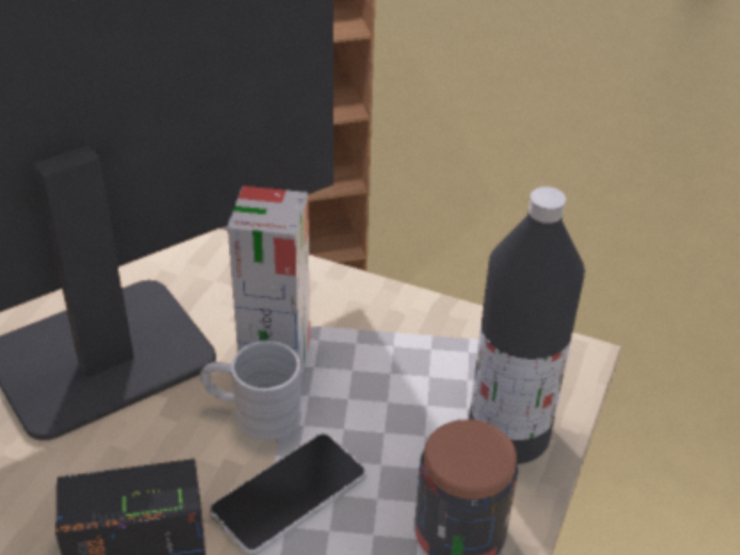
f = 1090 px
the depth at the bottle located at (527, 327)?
98.5 cm
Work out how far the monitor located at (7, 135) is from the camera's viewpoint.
98.4 cm
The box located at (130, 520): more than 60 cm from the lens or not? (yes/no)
yes
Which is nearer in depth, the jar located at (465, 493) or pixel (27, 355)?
the jar located at (465, 493)
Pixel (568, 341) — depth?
102.4 cm
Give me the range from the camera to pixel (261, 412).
110.1 cm
